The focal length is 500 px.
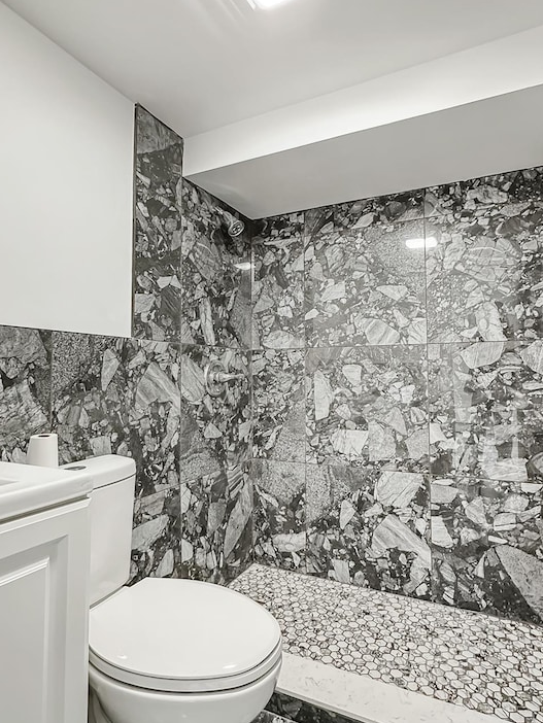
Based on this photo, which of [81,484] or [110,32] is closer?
[81,484]

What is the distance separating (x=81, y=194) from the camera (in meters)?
1.70

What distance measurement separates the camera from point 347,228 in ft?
8.43

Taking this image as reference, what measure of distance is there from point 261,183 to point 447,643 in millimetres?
2086

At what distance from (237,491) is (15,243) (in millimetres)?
1662

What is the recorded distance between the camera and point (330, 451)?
258 cm

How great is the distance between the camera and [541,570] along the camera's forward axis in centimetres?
219

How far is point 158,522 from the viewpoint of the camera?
205 cm

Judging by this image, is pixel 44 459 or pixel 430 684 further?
pixel 430 684

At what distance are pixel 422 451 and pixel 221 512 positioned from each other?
3.31ft

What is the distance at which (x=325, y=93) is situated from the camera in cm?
191

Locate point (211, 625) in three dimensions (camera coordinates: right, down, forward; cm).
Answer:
(-17, 75, 145)

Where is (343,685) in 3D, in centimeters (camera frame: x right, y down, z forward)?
(24, 110, 176)

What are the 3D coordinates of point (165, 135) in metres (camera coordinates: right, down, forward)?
(-0.46, -0.99, 2.11)

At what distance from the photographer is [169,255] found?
2.13 metres

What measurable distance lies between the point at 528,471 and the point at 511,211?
115 centimetres

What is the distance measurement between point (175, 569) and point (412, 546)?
3.57ft

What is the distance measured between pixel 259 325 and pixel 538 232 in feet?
4.65

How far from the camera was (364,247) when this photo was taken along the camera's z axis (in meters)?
2.53

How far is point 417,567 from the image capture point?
238cm

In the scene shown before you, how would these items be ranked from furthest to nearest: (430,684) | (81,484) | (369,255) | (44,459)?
1. (369,255)
2. (430,684)
3. (44,459)
4. (81,484)

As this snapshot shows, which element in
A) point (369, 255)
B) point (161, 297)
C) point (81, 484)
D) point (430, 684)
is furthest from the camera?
point (369, 255)
